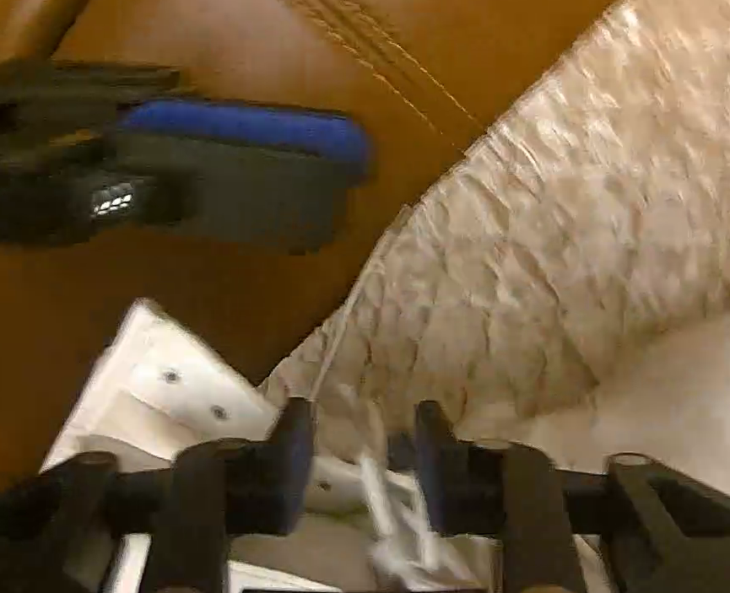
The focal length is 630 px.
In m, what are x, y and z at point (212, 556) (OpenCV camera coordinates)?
(-0.018, 0.030, 0.068)

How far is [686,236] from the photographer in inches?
10.72

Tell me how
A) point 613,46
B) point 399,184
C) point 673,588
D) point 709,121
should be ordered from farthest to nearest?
point 399,184 > point 613,46 > point 709,121 > point 673,588

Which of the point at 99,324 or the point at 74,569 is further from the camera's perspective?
the point at 99,324

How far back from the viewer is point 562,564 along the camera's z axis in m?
0.066

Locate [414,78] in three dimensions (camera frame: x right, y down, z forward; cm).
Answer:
(3.2, -14.2, 39.4)

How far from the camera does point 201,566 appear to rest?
65mm

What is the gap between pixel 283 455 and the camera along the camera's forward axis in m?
0.100

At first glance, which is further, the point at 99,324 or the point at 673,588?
the point at 99,324

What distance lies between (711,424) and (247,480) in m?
0.149

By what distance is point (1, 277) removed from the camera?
1.487 feet

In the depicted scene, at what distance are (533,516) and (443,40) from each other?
0.363 m

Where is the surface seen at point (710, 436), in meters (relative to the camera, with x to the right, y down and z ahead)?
(0.106, 0.043, 0.170)

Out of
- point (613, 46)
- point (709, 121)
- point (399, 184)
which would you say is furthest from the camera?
point (399, 184)

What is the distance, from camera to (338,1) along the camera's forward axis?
1.240ft

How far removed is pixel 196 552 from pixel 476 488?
46 mm

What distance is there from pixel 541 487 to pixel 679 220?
0.783ft

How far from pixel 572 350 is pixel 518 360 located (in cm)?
3.1

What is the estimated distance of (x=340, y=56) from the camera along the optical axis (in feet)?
1.287

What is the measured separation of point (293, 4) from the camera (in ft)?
1.250

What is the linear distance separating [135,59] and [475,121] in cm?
24.0

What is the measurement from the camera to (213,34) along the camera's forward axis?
0.392 metres
